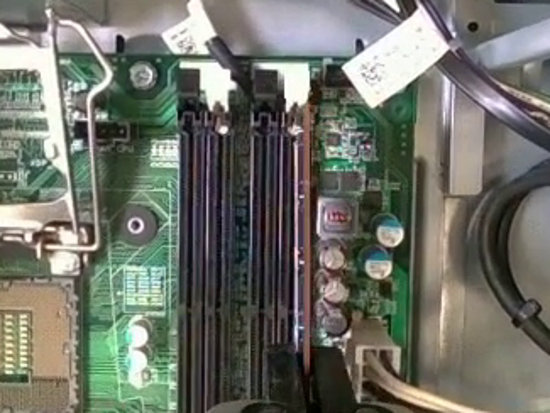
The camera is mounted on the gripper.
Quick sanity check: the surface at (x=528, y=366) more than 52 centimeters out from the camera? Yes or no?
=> no
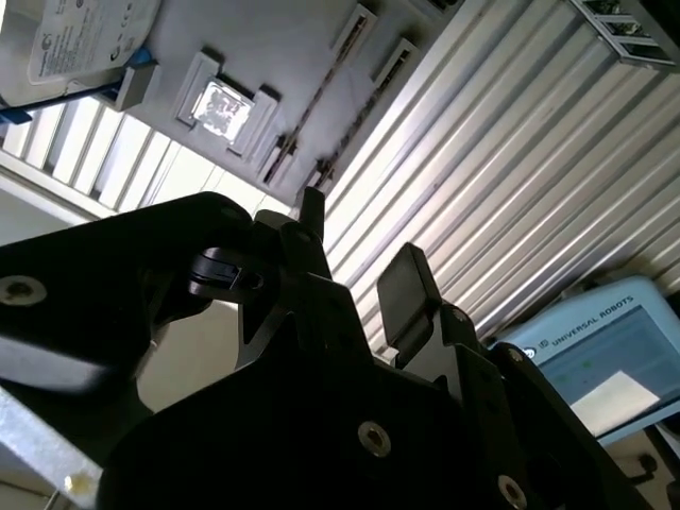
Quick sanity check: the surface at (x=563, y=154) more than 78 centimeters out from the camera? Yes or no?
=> no
